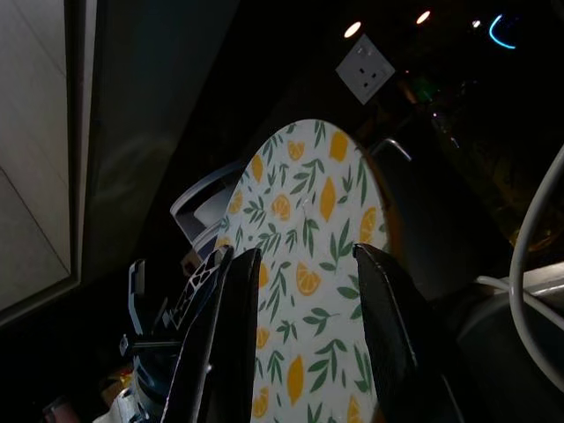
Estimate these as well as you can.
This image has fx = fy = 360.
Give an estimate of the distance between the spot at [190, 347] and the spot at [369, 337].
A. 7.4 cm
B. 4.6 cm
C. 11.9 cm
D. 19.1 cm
B
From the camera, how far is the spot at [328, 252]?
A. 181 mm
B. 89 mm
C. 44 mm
A
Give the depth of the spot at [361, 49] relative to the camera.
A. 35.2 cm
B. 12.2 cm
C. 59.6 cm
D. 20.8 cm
C
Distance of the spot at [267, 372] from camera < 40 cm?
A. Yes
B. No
A
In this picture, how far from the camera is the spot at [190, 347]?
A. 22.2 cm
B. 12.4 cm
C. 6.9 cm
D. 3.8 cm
C
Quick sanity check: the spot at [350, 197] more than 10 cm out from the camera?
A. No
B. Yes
B
